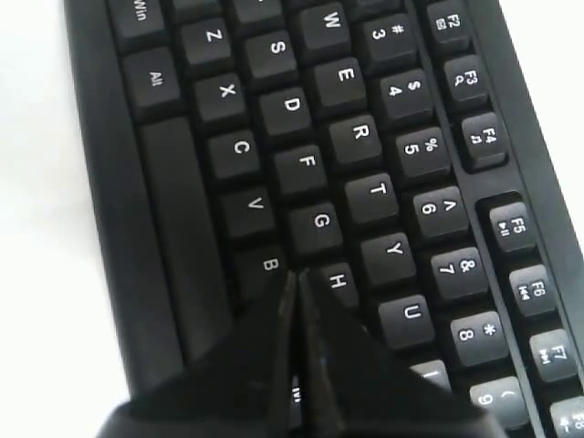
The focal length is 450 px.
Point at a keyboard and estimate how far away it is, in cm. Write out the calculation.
Pixel: (356, 140)
Endpoints: (97, 219), (568, 219)
Size in pixels = 568 - 97 = 471 px
True size ≈ 14.7 cm
Distance = focal length * true size / size in pixels = 450 * 14.7 / 471 = 14.0 cm
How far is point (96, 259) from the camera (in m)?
0.155
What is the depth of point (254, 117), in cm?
14.3
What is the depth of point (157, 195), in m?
0.141
